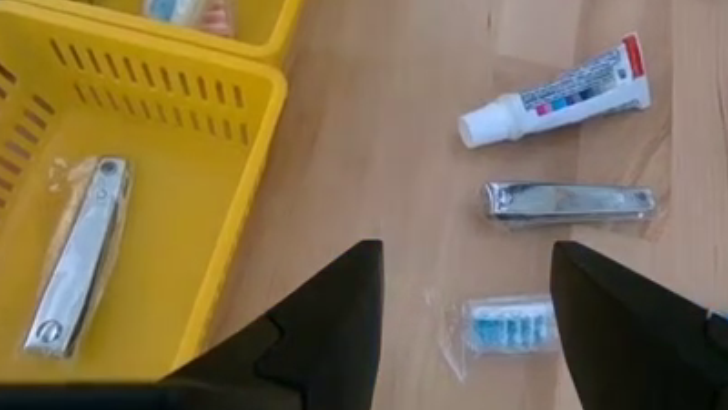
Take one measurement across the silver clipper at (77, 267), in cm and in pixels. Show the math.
True size: about 7.8 cm
Opposite edges: (45, 354), (117, 159)
Size in pixels = sqrt((117 - 45)^2 + (354 - 159)^2) = 208 px
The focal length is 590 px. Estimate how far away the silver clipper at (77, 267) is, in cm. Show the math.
Depth = focal length * true size / size in pixels = 590 * 7.8 / 208 = 22.1 cm
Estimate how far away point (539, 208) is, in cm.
25.3
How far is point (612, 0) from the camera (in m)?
0.31
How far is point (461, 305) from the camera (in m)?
0.25
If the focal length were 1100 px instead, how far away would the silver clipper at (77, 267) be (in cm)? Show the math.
Depth = focal length * true size / size in pixels = 1100 * 7.8 / 208 = 41.2 cm
